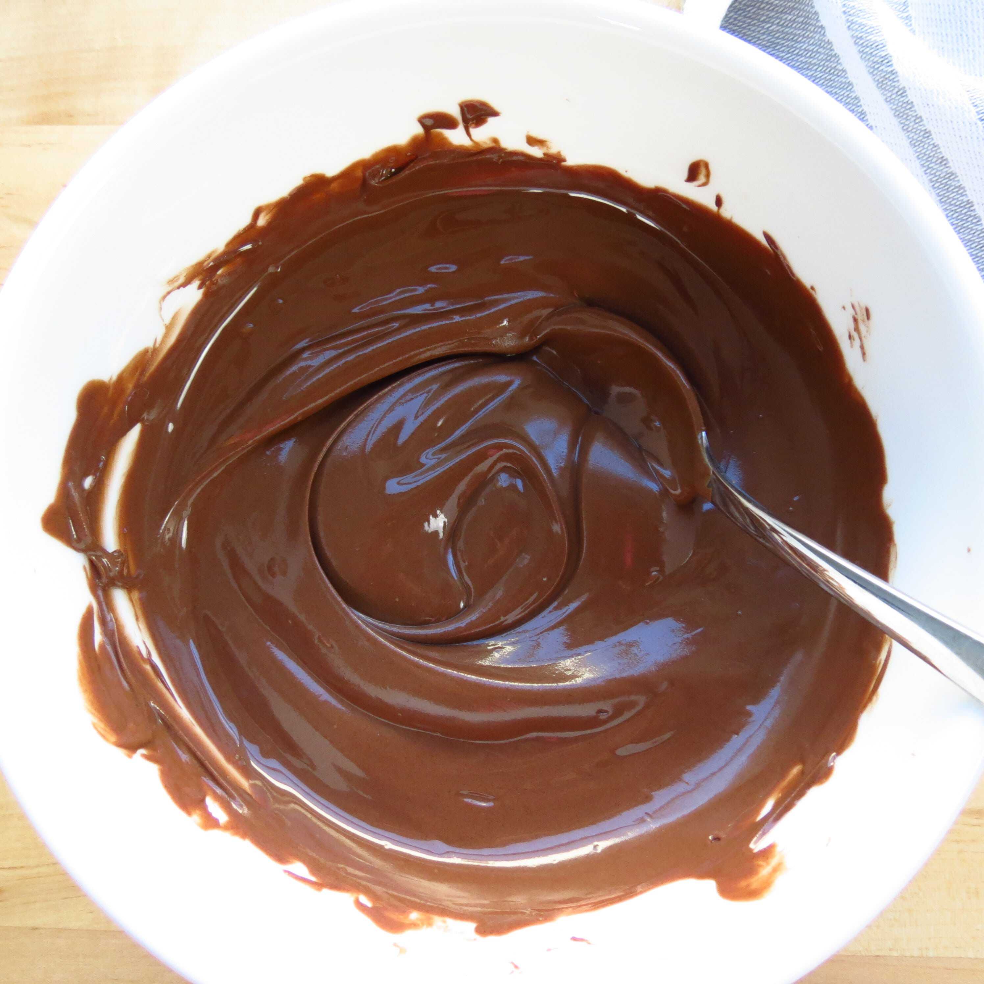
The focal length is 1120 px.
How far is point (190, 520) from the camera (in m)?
0.216
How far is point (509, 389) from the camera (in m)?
0.222
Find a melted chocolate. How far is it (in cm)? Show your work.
Position in the image: (481, 540)
Endpoints: (68, 452), (877, 635)
Apparent span = sqrt((877 - 68)**2 + (635 - 452)**2) = 829 px
Actual span ~ 16.0 cm
Depth = focal length * actual span / apparent span = 1120 * 16.0 / 829 = 21.6 cm
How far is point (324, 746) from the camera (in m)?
0.219
